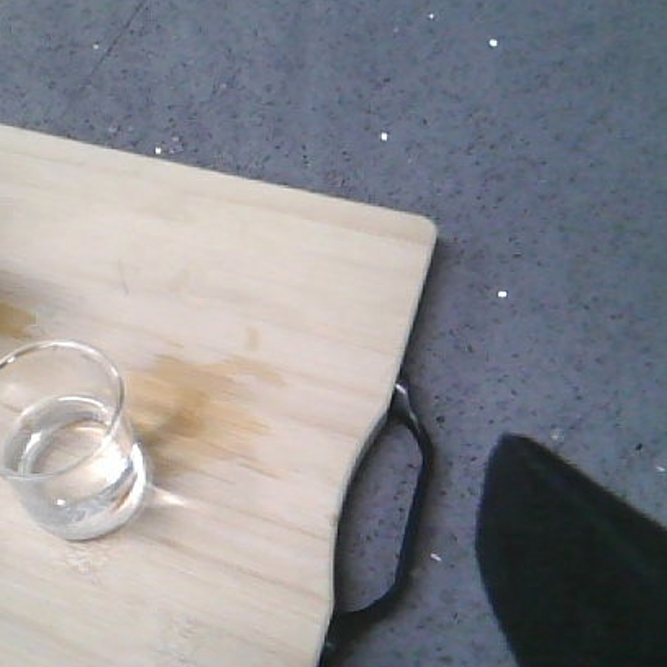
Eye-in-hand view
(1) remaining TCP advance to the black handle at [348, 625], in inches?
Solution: Moving straight along its axis, the tool tip reaches the level of the black handle at [348, 625] after 4.3 in.
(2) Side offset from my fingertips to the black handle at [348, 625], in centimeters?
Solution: To line the gripper up with the black handle at [348, 625], it needs to move 4.0 cm to the right.
